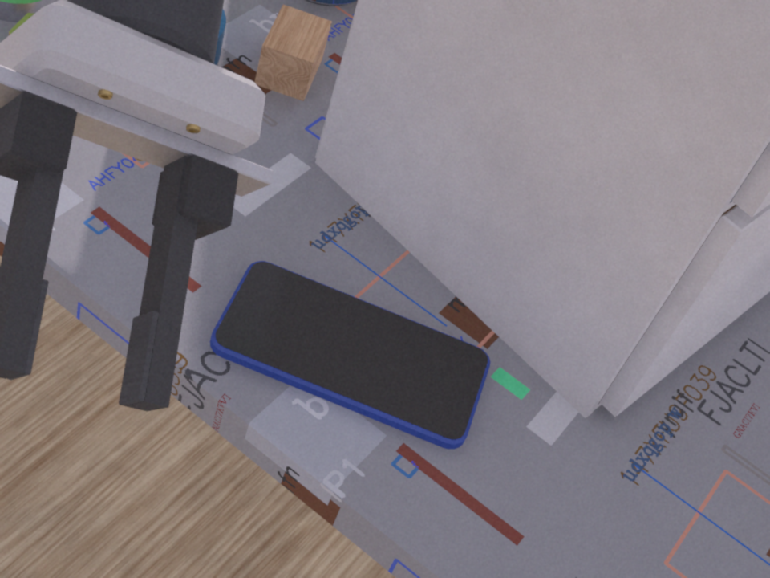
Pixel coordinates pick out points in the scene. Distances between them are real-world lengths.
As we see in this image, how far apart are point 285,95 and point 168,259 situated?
38.7 cm

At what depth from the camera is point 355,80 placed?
69.6 cm

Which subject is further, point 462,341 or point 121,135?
point 462,341

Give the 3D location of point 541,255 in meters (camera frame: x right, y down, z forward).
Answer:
(0.084, -0.018, 0.647)

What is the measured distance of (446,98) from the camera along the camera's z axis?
2.127 ft

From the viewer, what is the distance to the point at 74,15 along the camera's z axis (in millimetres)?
395

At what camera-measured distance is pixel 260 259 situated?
2.281ft

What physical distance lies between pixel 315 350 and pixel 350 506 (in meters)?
0.091

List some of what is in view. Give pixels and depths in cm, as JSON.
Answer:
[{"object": "phone", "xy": [352, 354], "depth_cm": 65.7}]

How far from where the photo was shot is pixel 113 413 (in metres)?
1.381

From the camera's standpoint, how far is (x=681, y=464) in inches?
26.52

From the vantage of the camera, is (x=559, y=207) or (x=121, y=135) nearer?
(x=121, y=135)

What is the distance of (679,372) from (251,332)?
0.257m

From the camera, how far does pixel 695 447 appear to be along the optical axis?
68.4 centimetres

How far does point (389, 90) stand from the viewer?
678 millimetres

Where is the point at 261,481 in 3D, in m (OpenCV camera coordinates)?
(-0.140, 0.218, 1.372)

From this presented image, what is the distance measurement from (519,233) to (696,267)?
104 mm

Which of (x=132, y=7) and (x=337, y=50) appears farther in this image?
(x=337, y=50)
